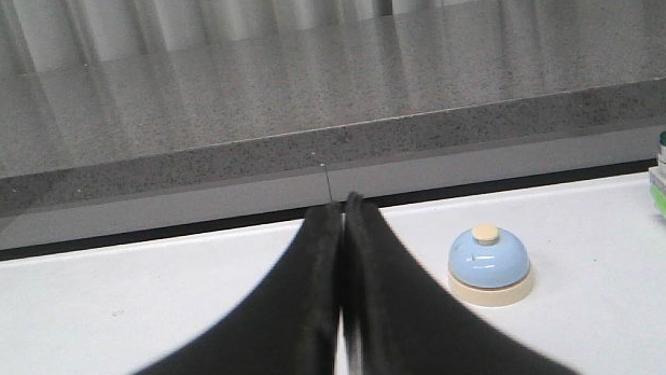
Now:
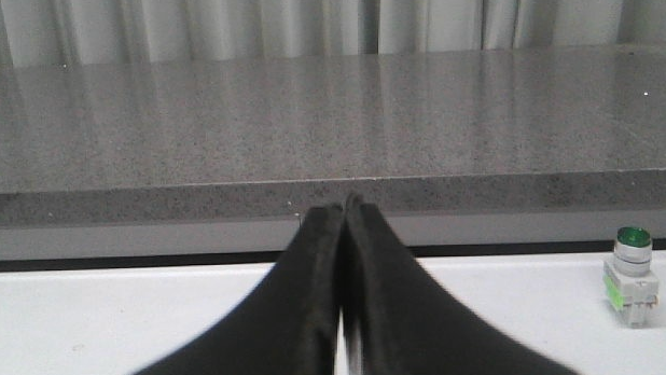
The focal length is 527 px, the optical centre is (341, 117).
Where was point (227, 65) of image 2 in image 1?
[243, 43]
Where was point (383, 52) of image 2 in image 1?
[397, 12]
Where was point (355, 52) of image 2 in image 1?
[369, 16]
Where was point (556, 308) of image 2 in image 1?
[602, 227]
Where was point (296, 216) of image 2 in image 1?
[322, 167]
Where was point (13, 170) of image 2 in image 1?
[40, 155]
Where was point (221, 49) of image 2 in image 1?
[235, 31]
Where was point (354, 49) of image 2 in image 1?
[367, 14]
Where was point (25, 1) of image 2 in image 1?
[39, 5]
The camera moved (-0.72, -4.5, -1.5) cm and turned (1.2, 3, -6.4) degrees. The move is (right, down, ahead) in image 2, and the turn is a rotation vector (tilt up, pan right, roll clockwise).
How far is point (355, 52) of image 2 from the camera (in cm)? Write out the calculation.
In image 1: (369, 16)
Lens distortion: small
With the camera's turn undone = (369, 16) rotated by (-1.2, -3, 6.4) degrees = (352, 30)
Shift in y = 30 − 52 = -22 px
Pixels from centre = 30 − 117 = -87 px
Depth = (focal length × move down − pixels from centre × move ahead) / shift = (527 × (-4.5) − (-87) × (-1.5)) / (-22) = (-2371.5 − 130.5) / (-22) = -2502 / (-22) = 113.7 cm
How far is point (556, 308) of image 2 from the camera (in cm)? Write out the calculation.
In image 1: (602, 227)
Lens distortion: small
With the camera's turn undone = (602, 227) rotated by (-1.2, -3, 6.4) degrees = (556, 262)
Shift in y = 262 − 308 = -46 px
Pixels from centre = 262 − 117 = 145 px
Depth = (focal length × move down − pixels from centre × move ahead) / shift = (527 × (-4.5) − 145 × (-1.5)) / (-46) = (-2371.5 − (-217.5)) / (-46) = -2154 / (-46) = 46.8 cm
